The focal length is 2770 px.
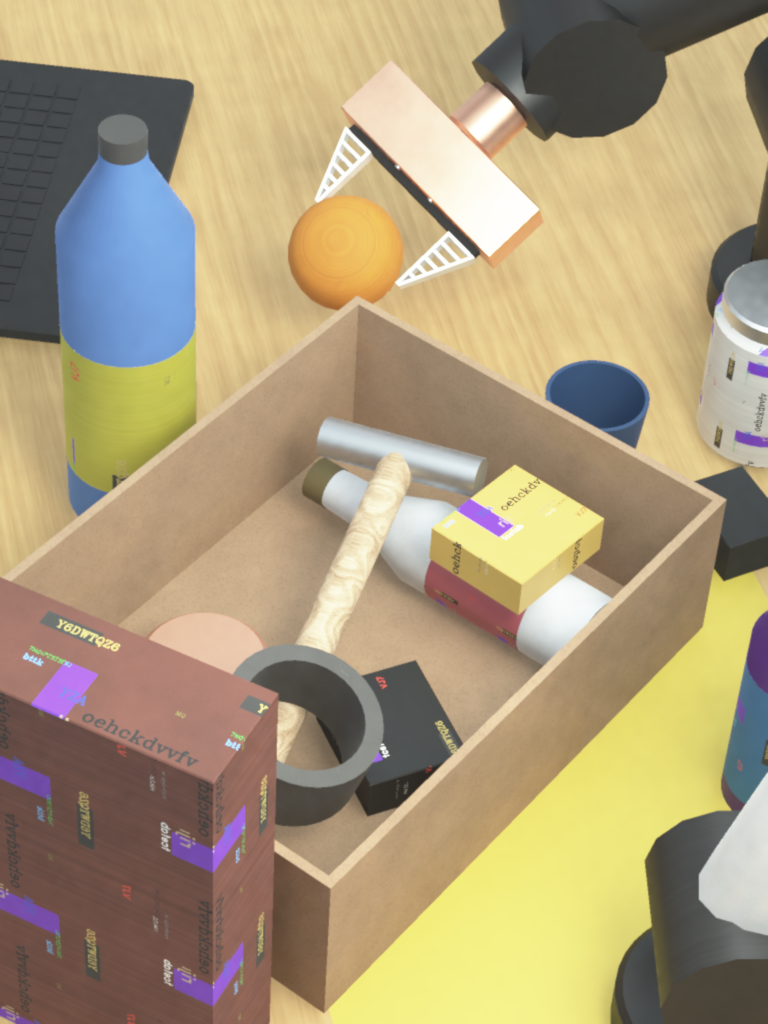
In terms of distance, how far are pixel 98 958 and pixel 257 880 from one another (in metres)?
0.105

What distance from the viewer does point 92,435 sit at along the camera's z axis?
181.6 cm

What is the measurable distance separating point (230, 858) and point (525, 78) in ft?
2.354

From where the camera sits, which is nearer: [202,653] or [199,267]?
[202,653]

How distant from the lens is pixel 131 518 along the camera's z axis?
1760 millimetres

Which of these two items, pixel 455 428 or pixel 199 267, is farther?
pixel 199 267

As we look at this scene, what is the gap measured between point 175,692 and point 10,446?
0.583 meters

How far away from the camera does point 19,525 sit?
6.162 feet

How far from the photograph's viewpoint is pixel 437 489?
1916mm

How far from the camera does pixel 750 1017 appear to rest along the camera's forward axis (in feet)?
4.986

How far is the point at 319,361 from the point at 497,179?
196mm

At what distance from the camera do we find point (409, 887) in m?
1.625

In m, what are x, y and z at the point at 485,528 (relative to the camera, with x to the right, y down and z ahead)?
(0.065, 0.011, 1.767)

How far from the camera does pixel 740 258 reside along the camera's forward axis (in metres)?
2.057

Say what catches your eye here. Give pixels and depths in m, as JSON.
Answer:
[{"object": "box", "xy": [740, 523], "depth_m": 1.862}, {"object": "bottle", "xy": [124, 315], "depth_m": 1.734}]

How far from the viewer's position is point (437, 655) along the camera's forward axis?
1.807 m

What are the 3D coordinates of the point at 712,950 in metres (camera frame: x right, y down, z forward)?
(0.177, 0.236, 1.491)
